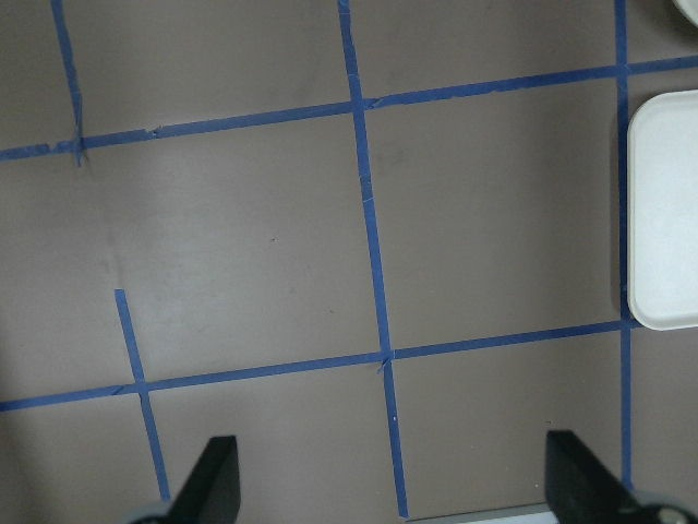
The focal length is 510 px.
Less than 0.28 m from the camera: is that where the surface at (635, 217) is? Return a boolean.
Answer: False
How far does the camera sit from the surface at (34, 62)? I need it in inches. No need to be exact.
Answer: About 17 in
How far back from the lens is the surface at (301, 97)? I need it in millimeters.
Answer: About 450 mm
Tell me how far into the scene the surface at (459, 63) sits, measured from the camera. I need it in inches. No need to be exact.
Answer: About 18 in
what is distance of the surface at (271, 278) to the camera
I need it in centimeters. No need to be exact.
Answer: About 48 cm
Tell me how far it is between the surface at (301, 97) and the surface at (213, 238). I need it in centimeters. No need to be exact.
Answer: About 15 cm
